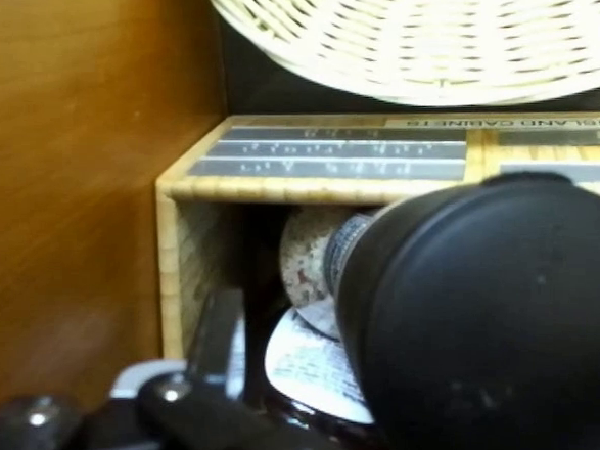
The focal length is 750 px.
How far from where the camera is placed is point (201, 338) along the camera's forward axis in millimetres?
133

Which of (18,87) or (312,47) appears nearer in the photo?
(18,87)

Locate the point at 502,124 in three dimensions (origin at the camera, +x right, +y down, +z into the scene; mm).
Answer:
(73, -36, 270)

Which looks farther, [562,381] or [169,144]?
[169,144]

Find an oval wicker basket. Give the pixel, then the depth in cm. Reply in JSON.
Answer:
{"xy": [471, 59], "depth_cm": 24.6}

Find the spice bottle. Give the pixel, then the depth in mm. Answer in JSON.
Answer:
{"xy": [517, 325], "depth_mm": 131}

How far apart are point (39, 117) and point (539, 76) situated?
14.9cm

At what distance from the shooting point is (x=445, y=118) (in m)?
0.283

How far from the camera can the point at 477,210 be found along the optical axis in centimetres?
13.2

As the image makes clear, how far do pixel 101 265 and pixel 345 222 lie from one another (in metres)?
0.079

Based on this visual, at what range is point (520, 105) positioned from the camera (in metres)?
0.285

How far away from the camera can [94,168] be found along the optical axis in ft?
0.666

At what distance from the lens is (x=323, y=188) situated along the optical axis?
23.3 centimetres

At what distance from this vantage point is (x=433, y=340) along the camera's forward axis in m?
0.131

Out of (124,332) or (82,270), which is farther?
(124,332)

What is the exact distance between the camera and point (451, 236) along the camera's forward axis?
131mm

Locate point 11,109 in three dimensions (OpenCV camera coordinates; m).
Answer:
(-0.063, -0.025, 0.166)

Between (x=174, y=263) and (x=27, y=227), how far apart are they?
3.01 inches

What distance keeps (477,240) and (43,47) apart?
112 mm
